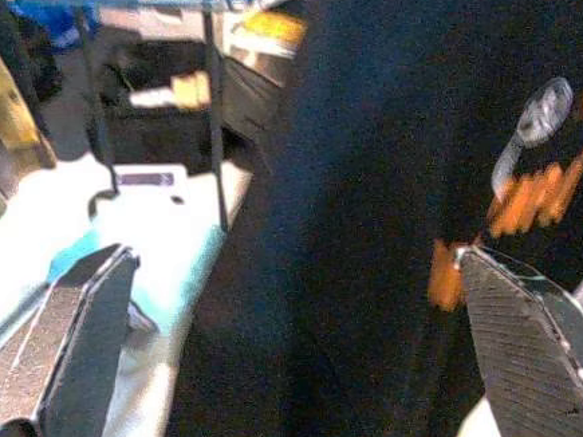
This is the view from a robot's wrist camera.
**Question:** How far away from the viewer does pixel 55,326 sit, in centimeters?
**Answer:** 7.9 centimeters.

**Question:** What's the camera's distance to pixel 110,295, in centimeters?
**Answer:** 9.3 centimeters.

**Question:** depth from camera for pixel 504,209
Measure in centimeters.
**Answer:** 28.2 centimeters.

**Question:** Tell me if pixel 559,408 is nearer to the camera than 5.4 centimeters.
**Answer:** No.

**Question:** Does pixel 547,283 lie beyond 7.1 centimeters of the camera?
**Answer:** Yes.

